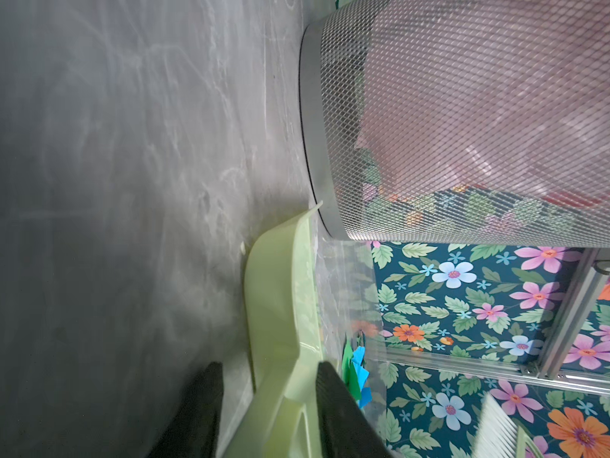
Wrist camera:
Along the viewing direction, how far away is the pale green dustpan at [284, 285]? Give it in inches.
I'd say 4.1 inches.

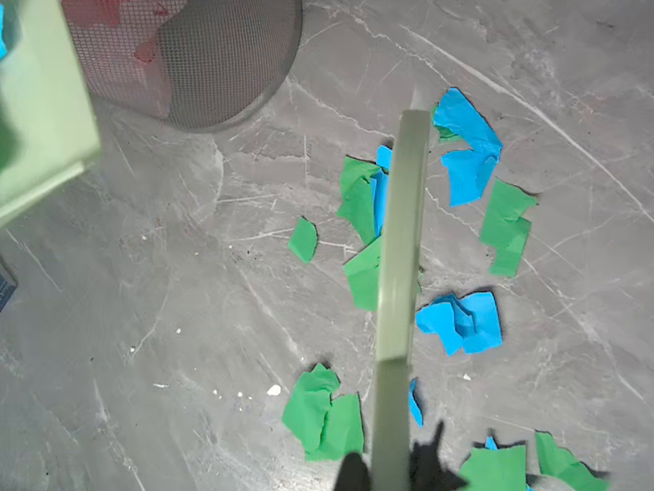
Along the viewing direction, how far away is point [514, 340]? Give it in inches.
I'd say 15.5 inches.

